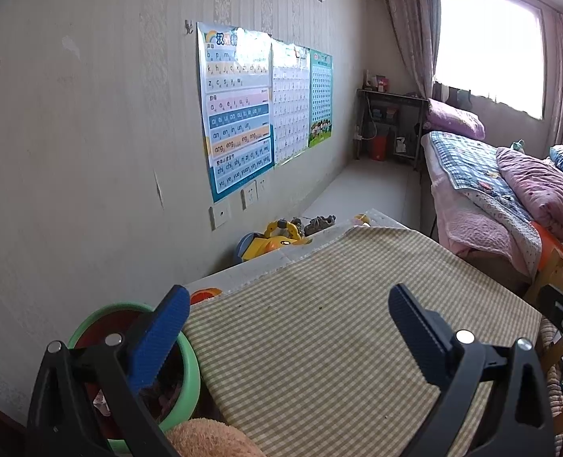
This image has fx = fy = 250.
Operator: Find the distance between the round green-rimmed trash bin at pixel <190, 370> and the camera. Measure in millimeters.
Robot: 258 millimeters.
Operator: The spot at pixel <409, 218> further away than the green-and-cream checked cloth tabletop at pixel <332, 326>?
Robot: Yes.
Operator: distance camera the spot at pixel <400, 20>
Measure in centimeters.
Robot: 159 centimeters.
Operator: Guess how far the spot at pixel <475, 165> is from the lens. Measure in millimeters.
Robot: 926 millimeters.
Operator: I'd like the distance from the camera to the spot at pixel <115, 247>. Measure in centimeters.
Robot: 50 centimeters.
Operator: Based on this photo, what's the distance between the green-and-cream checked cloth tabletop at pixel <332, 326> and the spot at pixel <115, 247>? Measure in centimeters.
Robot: 52 centimeters.
